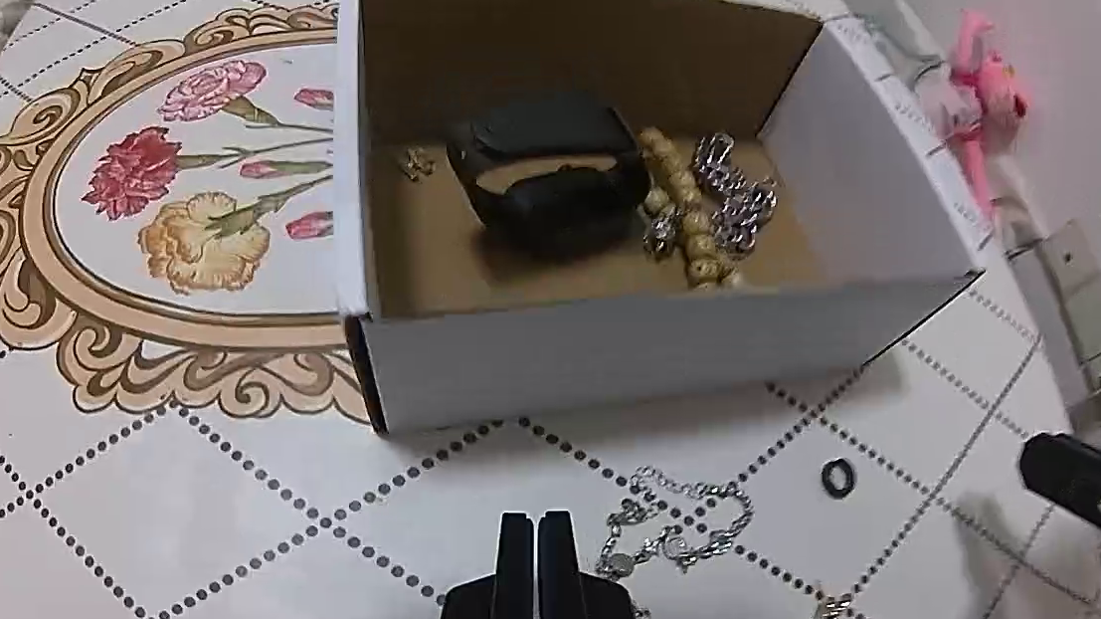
If the floral medallion were pushed directly toward the centre of the photo, which way would it move in the image, right or left? Answer: Right
Suppose a sheet of paper hides the photo's left half. Would most of the floral medallion be hidden? Answer: Yes
Would the centre of the photo get closer to the white cardboard box at (880, 234) if the white cardboard box at (880, 234) were nudged slightly rightward? Answer: No
